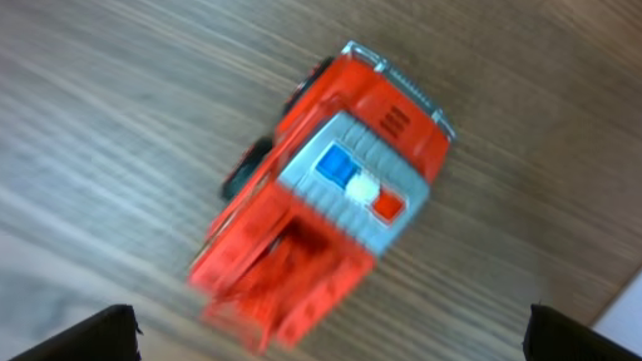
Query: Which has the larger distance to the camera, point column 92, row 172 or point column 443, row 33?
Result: point column 92, row 172
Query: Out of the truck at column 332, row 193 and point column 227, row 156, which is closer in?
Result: truck at column 332, row 193
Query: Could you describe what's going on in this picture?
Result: A toy truck with an orange-red body and a grey roof sits on a brown wood-grain surface, seen from above. Its roof has a blue, white and red light bar, and the back of the truck looks blurry. Two dark gripper tips show at the lower corners of the view.
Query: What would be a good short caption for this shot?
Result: Toy truck on a wood-grain surface
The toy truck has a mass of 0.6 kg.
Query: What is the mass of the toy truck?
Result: The toy truck has a mass of 0.6 kg.
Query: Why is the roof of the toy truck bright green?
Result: The roof isn't green; it's grey.
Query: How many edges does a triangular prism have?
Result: Nine edges
